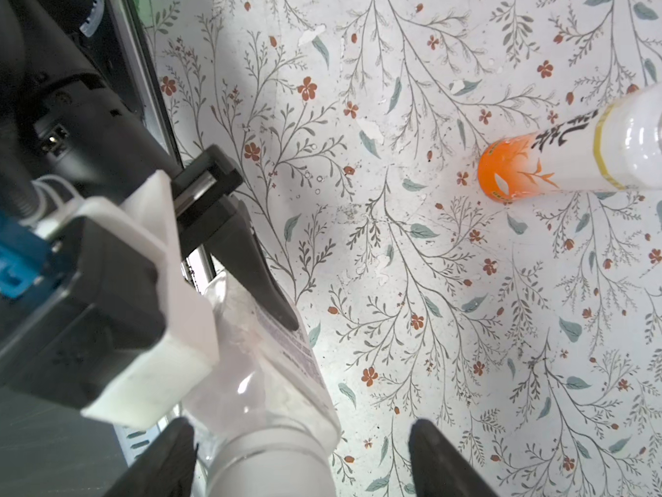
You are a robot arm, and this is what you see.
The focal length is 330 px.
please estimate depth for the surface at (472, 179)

35.7cm

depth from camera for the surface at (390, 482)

36.4cm

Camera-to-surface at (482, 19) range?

34.7cm

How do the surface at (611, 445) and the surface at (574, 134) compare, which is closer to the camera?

the surface at (574, 134)

